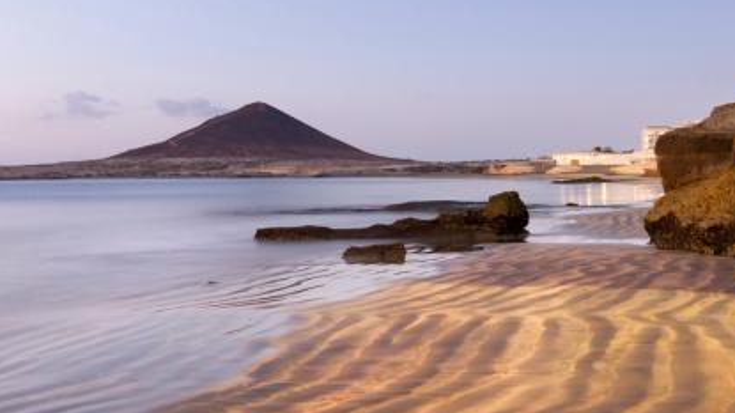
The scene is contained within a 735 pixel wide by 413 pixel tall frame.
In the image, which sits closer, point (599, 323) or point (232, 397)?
point (232, 397)

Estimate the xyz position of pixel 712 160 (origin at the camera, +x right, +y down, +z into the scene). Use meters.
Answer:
(4.77, -0.63, 11.86)

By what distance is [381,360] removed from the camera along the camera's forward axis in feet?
15.3

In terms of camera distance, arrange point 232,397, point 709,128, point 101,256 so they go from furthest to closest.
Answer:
1. point 101,256
2. point 709,128
3. point 232,397

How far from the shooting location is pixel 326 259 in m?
12.4

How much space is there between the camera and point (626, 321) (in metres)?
5.28

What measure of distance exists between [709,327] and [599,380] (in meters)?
1.41

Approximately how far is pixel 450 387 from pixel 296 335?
1.94 metres

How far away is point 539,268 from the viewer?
8.68 metres

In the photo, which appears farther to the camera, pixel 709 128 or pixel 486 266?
pixel 709 128

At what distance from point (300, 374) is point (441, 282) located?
3.77 meters

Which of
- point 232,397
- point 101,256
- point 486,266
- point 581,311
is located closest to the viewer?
point 232,397

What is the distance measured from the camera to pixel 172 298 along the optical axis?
9012 millimetres

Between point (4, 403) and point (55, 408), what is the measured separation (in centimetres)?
38

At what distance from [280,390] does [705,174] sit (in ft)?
30.1

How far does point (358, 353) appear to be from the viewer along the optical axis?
490 cm

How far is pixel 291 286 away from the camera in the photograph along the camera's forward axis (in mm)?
9252

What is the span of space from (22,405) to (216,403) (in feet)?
3.26

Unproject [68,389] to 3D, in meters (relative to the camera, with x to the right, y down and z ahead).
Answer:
(-1.49, 0.92, 4.58)

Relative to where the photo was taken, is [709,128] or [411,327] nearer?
[411,327]

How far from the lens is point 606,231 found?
14.9 meters

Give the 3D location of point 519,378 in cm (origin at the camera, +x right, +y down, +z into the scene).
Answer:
(71, 80, 403)

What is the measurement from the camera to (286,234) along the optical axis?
55.5 ft
